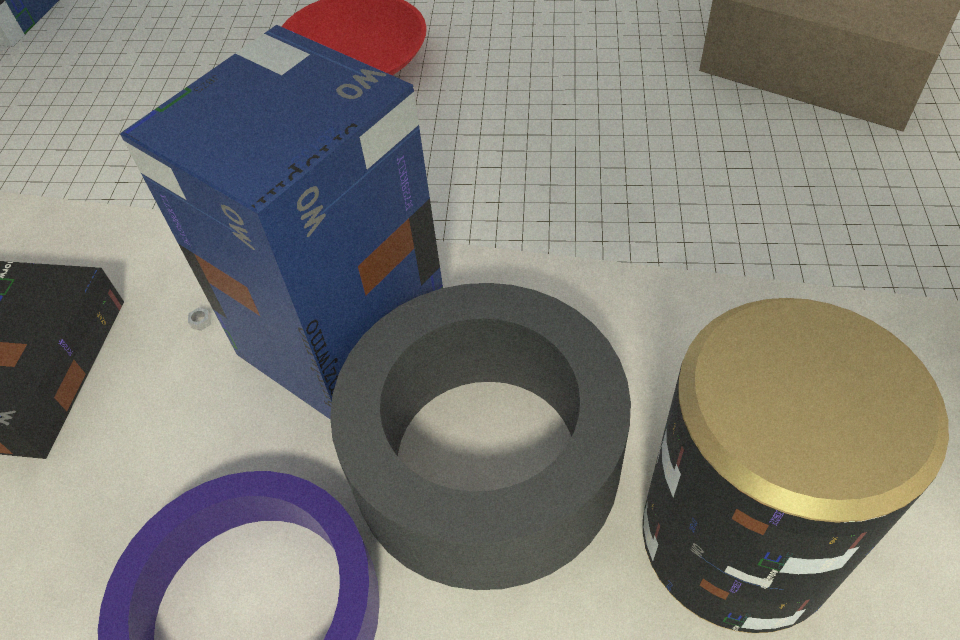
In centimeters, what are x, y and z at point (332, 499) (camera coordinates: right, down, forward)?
(-5.7, 6.9, 31.0)

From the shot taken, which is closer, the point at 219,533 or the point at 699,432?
the point at 699,432

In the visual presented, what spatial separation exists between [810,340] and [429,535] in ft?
0.453

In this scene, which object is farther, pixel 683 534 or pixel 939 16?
pixel 939 16

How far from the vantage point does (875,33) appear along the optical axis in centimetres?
42.3

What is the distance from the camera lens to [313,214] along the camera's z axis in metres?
0.271

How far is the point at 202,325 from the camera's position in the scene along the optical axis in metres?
0.391

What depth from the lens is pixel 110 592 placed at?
29.3 centimetres

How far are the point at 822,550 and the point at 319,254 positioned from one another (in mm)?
185

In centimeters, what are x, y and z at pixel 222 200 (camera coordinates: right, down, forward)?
(-8.3, -3.8, 25.9)

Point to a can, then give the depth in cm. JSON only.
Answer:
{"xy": [786, 460], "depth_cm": 21.6}

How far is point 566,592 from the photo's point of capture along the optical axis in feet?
1.008

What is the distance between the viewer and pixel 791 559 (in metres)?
0.233

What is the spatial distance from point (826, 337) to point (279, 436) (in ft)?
0.751

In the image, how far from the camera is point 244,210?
9.96 inches

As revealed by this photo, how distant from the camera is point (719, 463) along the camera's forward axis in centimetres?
22.0

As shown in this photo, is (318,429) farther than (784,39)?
No

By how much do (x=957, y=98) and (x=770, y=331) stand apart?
322mm
